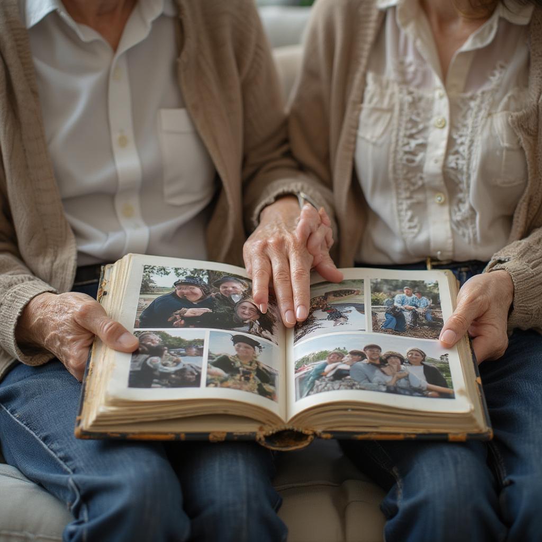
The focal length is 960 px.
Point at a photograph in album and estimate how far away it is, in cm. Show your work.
Position in the image: (201, 302)
Opposite edges: (139, 291), (277, 315)
Apparent size = √((277 − 139)² + (315 − 291)²) = 140 px
Physical size ≈ 16.3 cm
Depth = focal length × physical size / apparent size = 960 × 16.3 / 140 = 111.8 cm
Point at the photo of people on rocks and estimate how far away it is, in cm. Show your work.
Position in the image: (371, 366)
Opposite edges: (296, 362), (450, 371)
Apparent size = √((450 − 296)² + (371 − 362)²) = 154 px
Physical size ≈ 16.9 cm
Depth = focal length × physical size / apparent size = 960 × 16.9 / 154 = 105.4 cm
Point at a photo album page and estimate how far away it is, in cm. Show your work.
Position in the image: (199, 336)
Opposite edges: (122, 300), (285, 377)
Apparent size = √((285 − 122)² + (377 − 300)²) = 180 px
Physical size ≈ 20.1 cm
Depth = focal length × physical size / apparent size = 960 × 20.1 / 180 = 107.2 cm
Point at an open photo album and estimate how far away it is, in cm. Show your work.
Position in the image: (280, 364)
Opposite edges: (91, 352), (475, 364)
Apparent size = √((475 − 91)² + (364 − 352)²) = 384 px
Physical size ≈ 42.0 cm
Depth = focal length × physical size / apparent size = 960 × 42.0 / 384 = 105.0 cm
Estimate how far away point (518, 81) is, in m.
1.264
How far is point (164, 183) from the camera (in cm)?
131.5
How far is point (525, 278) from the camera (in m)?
1.173
